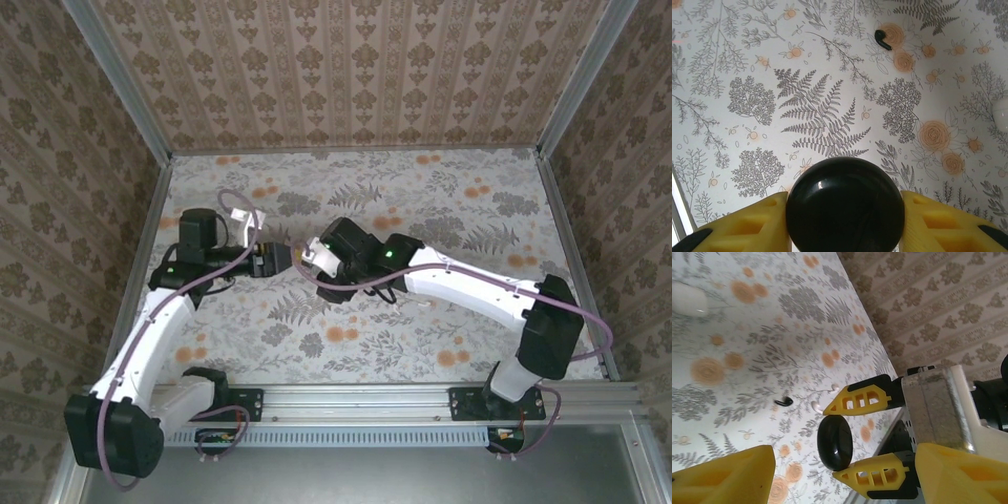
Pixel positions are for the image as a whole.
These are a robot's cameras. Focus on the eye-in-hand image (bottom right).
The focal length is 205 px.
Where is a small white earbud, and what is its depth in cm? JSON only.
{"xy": [816, 406], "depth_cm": 41.1}
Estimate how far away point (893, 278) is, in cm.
73.7
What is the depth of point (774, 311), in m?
0.41
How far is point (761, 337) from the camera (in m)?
0.37
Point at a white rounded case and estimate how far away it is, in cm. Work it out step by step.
Position in the image: (687, 298)
Edge pixels: (690, 285), (690, 316)
Size in pixels = 316 - 285 = 31 px
True size: about 4.3 cm
Depth = focal length * true size / size in pixels = 205 * 4.3 / 31 = 28.4 cm
